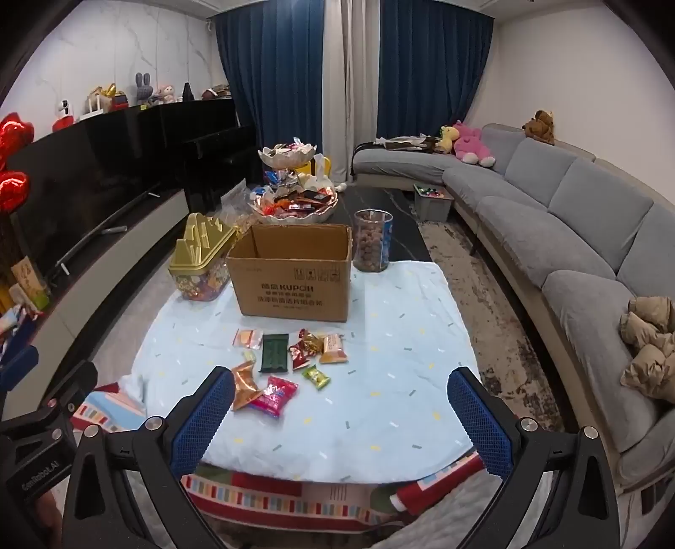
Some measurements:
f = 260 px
Subtracting the depth of the point at (307,417) from that of the point at (528,159) gives 1.07 m.
In this image, the depth of the point at (429,145) is roughly 2.06 m.
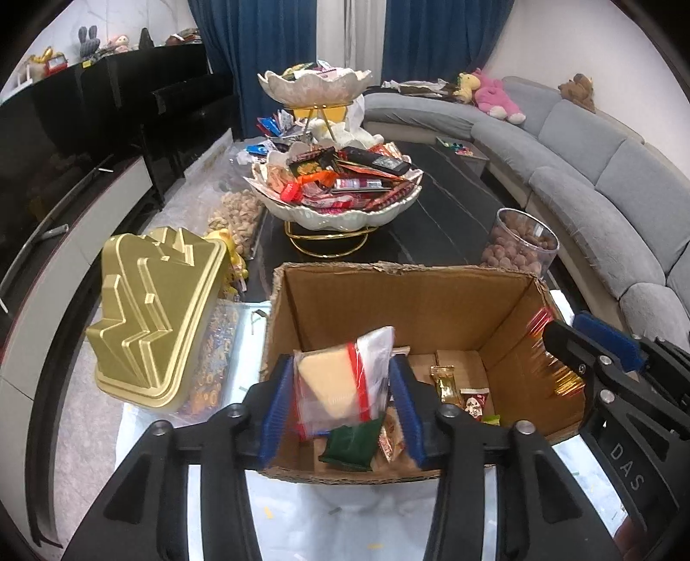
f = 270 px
Subtracting the depth of the point at (298,343) from that of the point at (352,161) gives 0.18 m.
In this image, the depth of the point at (179,185) is roughly 1.50 m.
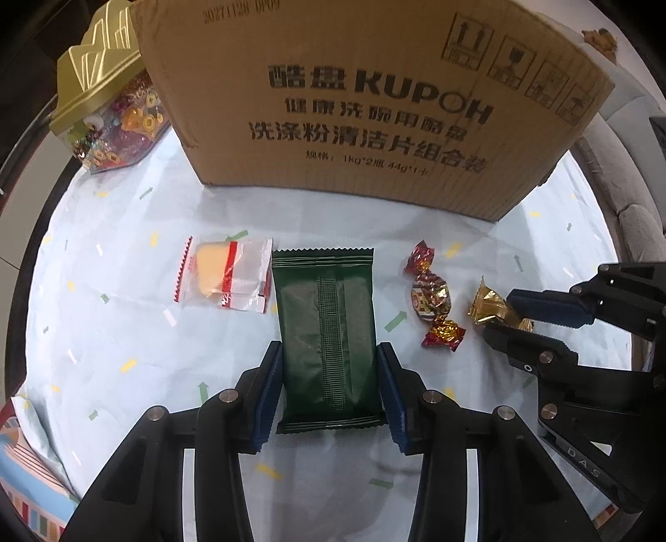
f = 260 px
Subtracting the depth of the point at (398,491) from that of the point at (143,303) gives 0.03 m.
In this image, the depth of the point at (285,336) is roughly 0.12 m.
